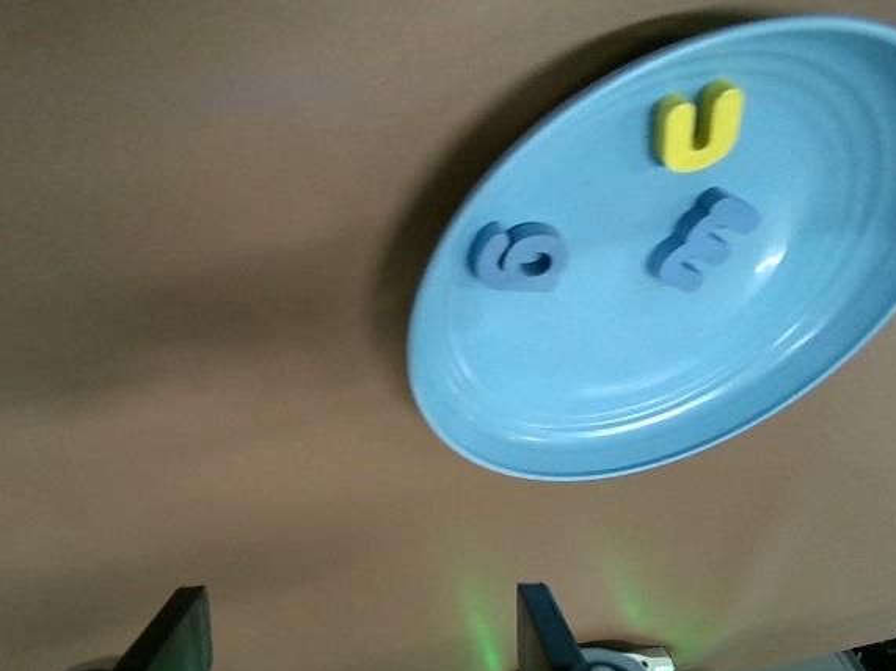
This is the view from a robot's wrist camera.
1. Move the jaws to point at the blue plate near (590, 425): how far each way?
9.6 cm right and 2.5 cm up
